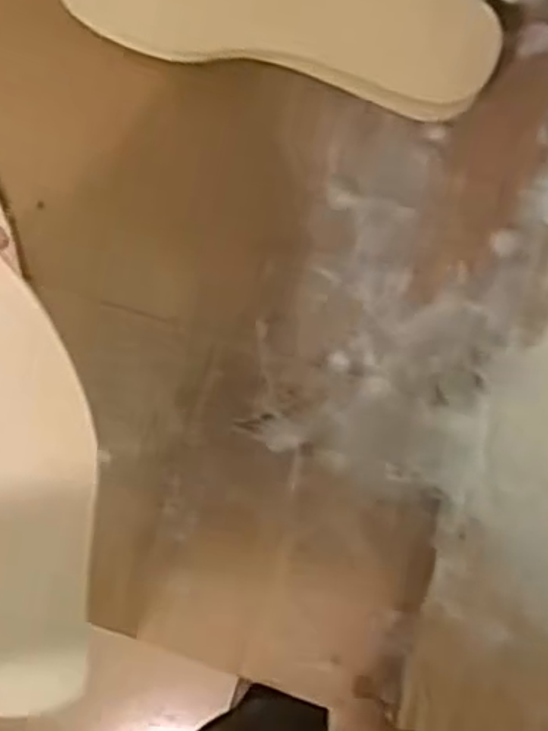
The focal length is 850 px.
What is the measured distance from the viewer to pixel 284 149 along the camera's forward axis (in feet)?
1.77

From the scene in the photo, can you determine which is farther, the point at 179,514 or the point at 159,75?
the point at 159,75

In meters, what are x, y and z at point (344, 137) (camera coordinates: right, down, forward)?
(0.043, -0.137, 0.534)

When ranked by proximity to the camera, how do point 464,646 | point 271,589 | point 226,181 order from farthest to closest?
point 226,181
point 271,589
point 464,646

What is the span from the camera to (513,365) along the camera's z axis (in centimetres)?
45.6

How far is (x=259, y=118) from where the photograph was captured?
54.9cm

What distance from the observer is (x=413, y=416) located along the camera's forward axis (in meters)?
0.49

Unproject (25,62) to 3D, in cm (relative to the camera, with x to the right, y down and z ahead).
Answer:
(-16.6, -20.1, 59.3)

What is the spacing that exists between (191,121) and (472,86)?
0.17 meters

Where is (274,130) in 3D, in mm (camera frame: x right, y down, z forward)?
(0, -145, 545)

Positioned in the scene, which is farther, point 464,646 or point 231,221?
point 231,221

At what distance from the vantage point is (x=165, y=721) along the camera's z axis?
3.901ft

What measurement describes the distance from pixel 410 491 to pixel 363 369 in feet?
0.25

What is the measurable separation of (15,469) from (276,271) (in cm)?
21.5

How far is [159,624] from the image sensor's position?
49.7 centimetres

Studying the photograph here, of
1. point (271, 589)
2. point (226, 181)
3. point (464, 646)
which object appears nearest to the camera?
point (464, 646)

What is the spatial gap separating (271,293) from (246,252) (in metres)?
0.03

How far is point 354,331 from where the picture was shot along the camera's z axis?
51.0 centimetres

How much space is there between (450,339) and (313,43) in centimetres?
20.3

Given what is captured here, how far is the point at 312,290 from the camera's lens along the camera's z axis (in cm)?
52.0

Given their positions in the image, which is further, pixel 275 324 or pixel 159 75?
pixel 159 75

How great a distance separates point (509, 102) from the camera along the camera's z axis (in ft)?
1.70

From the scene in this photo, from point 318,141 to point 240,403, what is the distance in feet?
0.55
